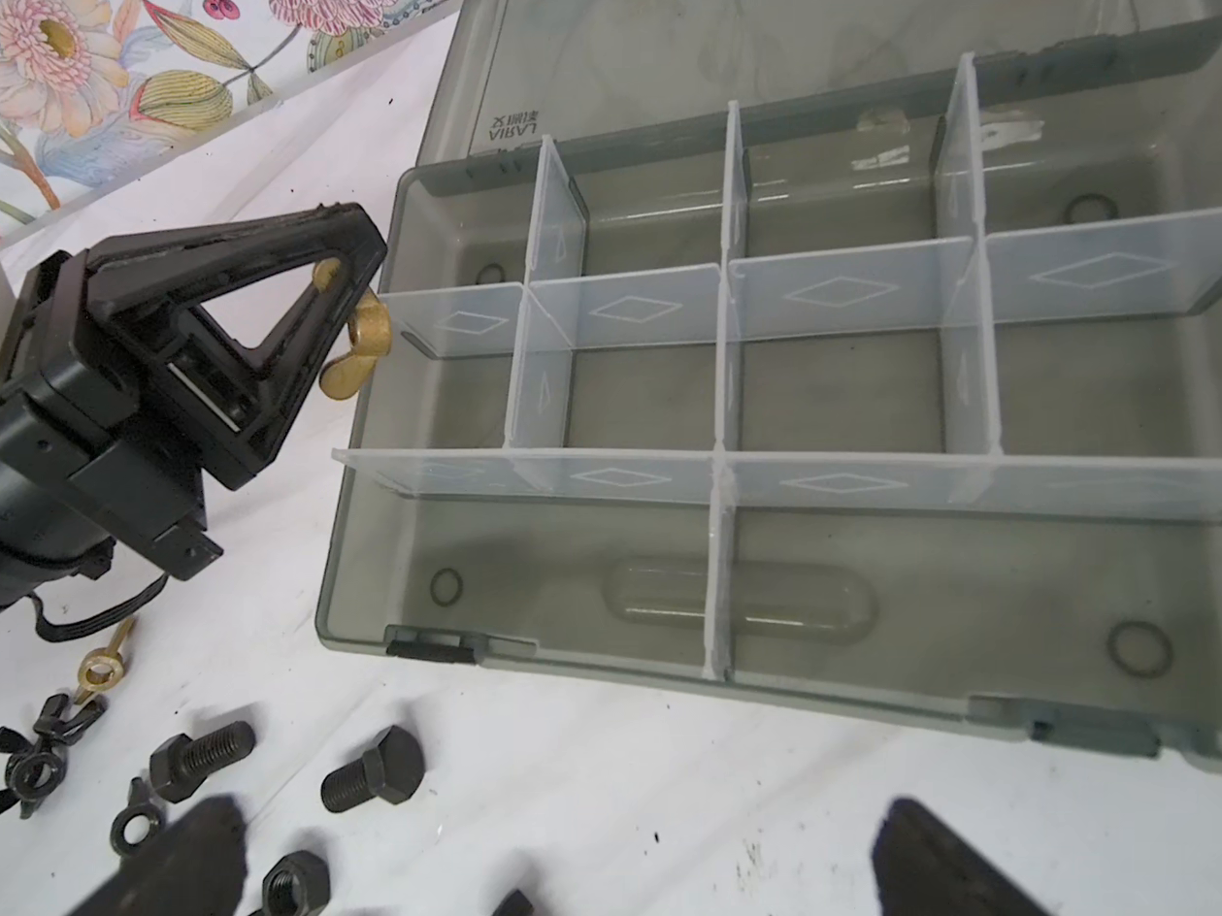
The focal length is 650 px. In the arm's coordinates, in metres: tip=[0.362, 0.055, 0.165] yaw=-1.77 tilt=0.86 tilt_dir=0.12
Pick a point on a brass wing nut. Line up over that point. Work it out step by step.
Brass wing nut: pixel (363, 331)
Spot straight below the gripper: (709, 774)
Error right in the picture ≈ -0.089 m
Error up in the picture ≈ 0.128 m
Picture right, in the arm's axes = (cos(yaw), sin(yaw)) = (cos(-1.77), sin(-1.77)) = (-0.198, -0.980)
Picture up, in the arm's axes = (-sin(yaw), cos(yaw)) = (0.980, -0.198)
Move = error right * picture right + error up * picture up = -0.089 * (-0.198, -0.980) + 0.128 * (0.980, -0.198) = (0.143, 0.062) m
Target = tip + move = (0.362, 0.055) + (0.143, 0.062) = (0.505, 0.117) m
Length of the move = sqrt(0.143^2 + 0.062^2) = 0.156 m
Lined up to begin with (within 0.02 m)? 0.156 >= 0.02, so no
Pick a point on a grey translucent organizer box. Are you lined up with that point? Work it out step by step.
Grey translucent organizer box: pixel (853, 704)
Spot straight below the gripper: (709, 774)
Error right in the picture ≈ 0.048 m
Error up in the picture ≈ 0.021 m
Picture right, in the arm's axes = (cos(yaw), sin(yaw)) = (cos(-1.77), sin(-1.77)) = (-0.198, -0.980)
Picture up, in the arm's axes = (-sin(yaw), cos(yaw)) = (0.980, -0.198)
Move = error right * picture right + error up * picture up = 0.048 * (-0.198, -0.980) + 0.021 * (0.980, -0.198) = (0.011, -0.051) m
Target = tip + move = (0.362, 0.055) + (0.011, -0.051) = (0.373, 0.004) m
Length of the move = sqrt(0.011^2 + (-0.051)^2) = 0.052 m
Lined up (within 0.02 m)? 0.052 >= 0.02, so no
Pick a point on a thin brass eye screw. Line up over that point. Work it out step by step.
Thin brass eye screw: pixel (103, 663)
Spot straight below the gripper: (709, 774)
Error right in the picture ≈ -0.305 m
Error up in the picture ≈ 0.040 m
Picture right, in the arm's axes = (cos(yaw), sin(yaw)) = (cos(-1.77), sin(-1.77)) = (-0.198, -0.980)
Picture up, in the arm's axes = (-sin(yaw), cos(yaw)) = (0.980, -0.198)
Move = error right * picture right + error up * picture up = -0.305 * (-0.198, -0.980) + 0.040 * (0.980, -0.198) = (0.100, 0.291) m
Target = tip + move = (0.362, 0.055) + (0.100, 0.291) = (0.462, 0.346) m
Length of the move = sqrt(0.100^2 + 0.291^2) = 0.308 m
Lined up to begin with (within 0.02 m)? 0.308 >= 0.02, so no
